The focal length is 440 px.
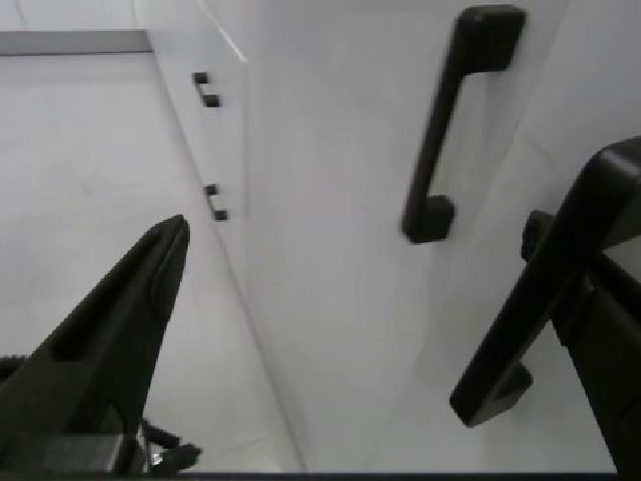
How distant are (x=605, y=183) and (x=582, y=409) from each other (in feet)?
0.314

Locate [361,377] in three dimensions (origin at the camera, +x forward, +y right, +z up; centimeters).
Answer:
(34.6, 3.2, -10.9)

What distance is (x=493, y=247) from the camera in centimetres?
17.4

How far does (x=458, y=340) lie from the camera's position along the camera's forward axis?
8.26 inches

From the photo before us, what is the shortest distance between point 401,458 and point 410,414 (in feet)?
0.178

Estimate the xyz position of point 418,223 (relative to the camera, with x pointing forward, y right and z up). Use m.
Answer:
(0.193, 0.043, 0.007)

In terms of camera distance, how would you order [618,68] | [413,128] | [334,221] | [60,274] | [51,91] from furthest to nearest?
[51,91]
[60,274]
[334,221]
[413,128]
[618,68]

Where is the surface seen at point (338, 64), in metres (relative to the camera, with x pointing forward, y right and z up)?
(0.281, 0.011, 0.113)

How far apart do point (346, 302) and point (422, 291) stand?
0.402 ft

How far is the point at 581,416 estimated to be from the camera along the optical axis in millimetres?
149

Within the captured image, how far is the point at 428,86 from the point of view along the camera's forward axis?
195mm

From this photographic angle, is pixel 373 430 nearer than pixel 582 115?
No

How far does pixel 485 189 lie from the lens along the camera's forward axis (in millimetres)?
172

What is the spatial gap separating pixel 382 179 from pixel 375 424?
0.638 ft

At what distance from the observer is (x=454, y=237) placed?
197 millimetres

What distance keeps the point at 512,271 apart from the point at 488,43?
0.275 ft

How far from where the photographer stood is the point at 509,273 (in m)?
0.169

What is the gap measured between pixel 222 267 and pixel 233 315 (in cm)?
13.9

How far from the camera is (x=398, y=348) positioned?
10.75 inches

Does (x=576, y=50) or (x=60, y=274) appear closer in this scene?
(x=576, y=50)

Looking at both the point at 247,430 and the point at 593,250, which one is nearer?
the point at 593,250

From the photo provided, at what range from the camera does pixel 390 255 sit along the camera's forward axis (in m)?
0.260

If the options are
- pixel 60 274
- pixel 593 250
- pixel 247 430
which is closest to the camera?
pixel 593 250
